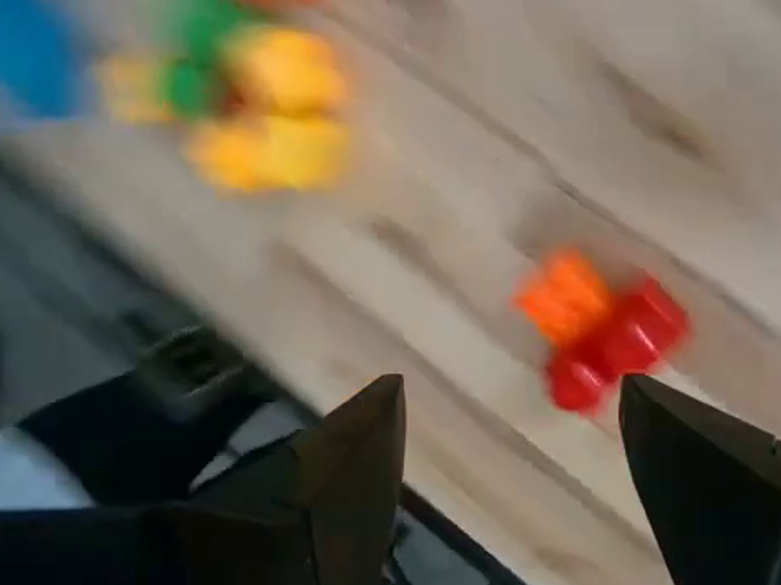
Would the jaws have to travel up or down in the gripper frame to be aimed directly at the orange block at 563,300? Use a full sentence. To aim directly at the orange block at 563,300, the end effector must shift, in its own frame, down.
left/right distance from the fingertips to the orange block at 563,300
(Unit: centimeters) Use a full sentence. The TCP must translate sideways to align with the orange block at 563,300, by 3.1 cm to the right.
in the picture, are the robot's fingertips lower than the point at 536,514 No.
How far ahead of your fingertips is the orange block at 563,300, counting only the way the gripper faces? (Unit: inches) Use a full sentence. In the pointing direction, the distance still to close between the jaws and the orange block at 563,300 is 5.0 in.
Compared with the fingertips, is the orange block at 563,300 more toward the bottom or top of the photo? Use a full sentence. The orange block at 563,300 is nearer the top of the photo than the fingertips.
